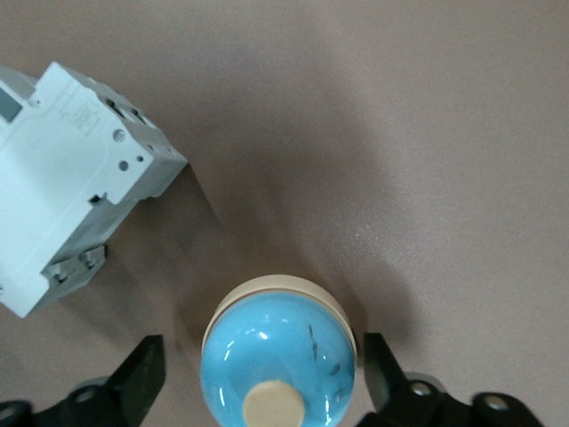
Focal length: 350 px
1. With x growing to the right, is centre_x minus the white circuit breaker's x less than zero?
no
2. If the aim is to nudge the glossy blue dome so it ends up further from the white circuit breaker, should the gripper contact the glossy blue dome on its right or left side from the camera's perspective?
left
